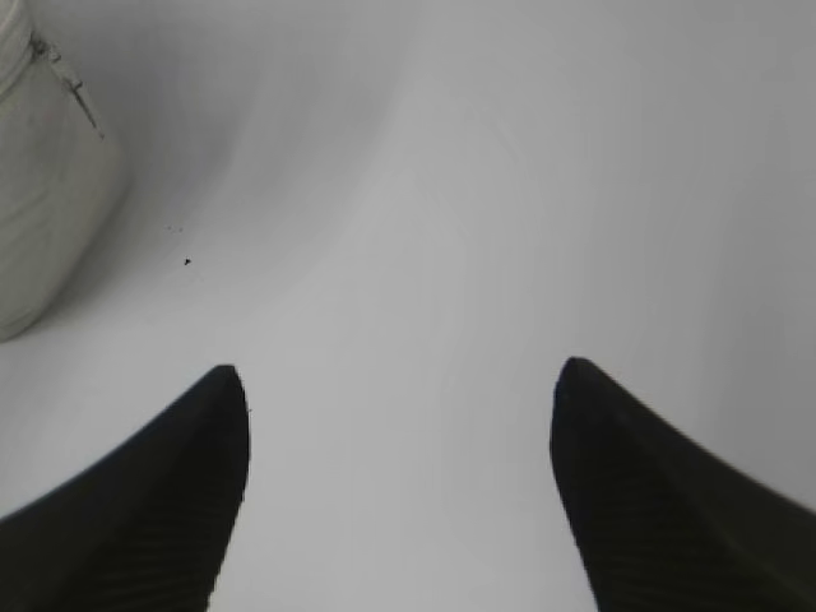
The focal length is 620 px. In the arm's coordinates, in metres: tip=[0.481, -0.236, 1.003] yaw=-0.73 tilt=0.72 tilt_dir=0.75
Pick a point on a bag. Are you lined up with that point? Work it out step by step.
Bag: pixel (46, 190)
Going straight down, the gripper lands at: (366, 451)
Error right in the image ≈ -0.139 m
Error up in the image ≈ 0.107 m
Image right, in the arm's axes = (cos(yaw), sin(yaw)) = (cos(-0.73), sin(-0.73)) = (0.745, -0.667)
Image up, in the arm's axes = (-sin(yaw), cos(yaw)) = (0.667, 0.745)
Move = error right × image right + error up × image up = -0.139 × (0.745, -0.667) + 0.107 × (0.667, 0.745) = (-0.032, 0.172) m
Target = tip + move = (0.481, -0.236) + (-0.032, 0.172) = (0.449, -0.064) m
Length of the move = √((-0.032)² + 0.172²) = 0.175 m
Lined up (within 0.02 m)? 0.175 ≥ 0.02, so no
